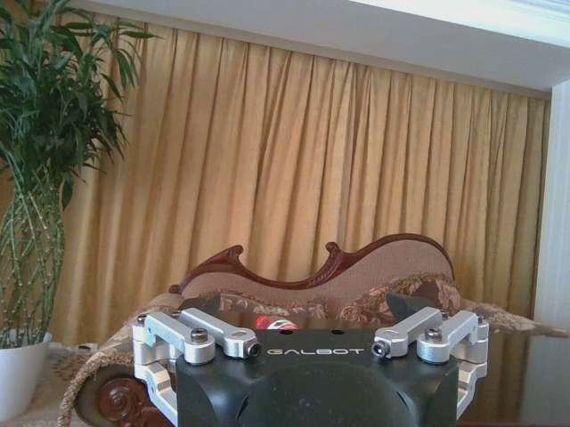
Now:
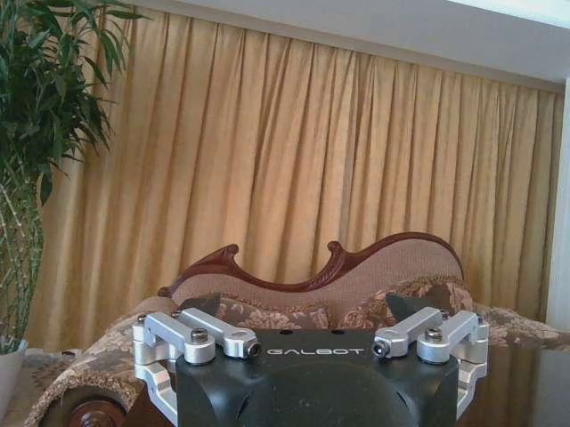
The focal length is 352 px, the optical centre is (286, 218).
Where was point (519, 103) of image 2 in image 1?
[510, 110]
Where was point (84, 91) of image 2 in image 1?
[102, 105]
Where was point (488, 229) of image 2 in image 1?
[480, 230]
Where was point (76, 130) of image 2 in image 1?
[93, 140]
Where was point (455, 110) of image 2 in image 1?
[448, 117]
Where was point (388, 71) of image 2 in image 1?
[384, 81]
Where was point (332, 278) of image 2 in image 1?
[330, 276]
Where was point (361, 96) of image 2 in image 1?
[358, 105]
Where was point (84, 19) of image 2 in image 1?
[101, 40]
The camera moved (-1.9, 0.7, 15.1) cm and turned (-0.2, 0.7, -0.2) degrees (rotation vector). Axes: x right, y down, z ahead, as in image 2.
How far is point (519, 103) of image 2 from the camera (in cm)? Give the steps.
Match in image 1: (510, 110)
Lens distortion: small
With the camera's turn undone = (510, 110) rotated by (0.2, -0.7, 0.2) degrees = (505, 110)
Parallax in x = 505 - 519 = -14 px
Pixels from centre = 505 - 286 = 219 px
Depth = (focal length × move right - pixels from centre × move ahead) / parallax = (352 × (-1.9) - 219 × 15.1) / (-14) = (-668.8 - 3306.9) / (-14) = -3975.7 / (-14) = 284.0 cm
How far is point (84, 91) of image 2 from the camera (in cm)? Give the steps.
Match in image 1: (102, 105)
Lens distortion: small
With the camera's turn undone = (102, 105) rotated by (0.2, -0.7, 0.2) degrees = (97, 102)
Parallax in x = 97 - 84 = 13 px
Pixels from centre = 97 - 286 = -189 px
Depth = (focal length × move right - pixels from centre × move ahead) / parallax = (352 × (-1.9) - (-189) × 15.1) / 13 = (-668.8 - (-2853.9)) / 13 = 2185.1 / 13 = 168.1 cm
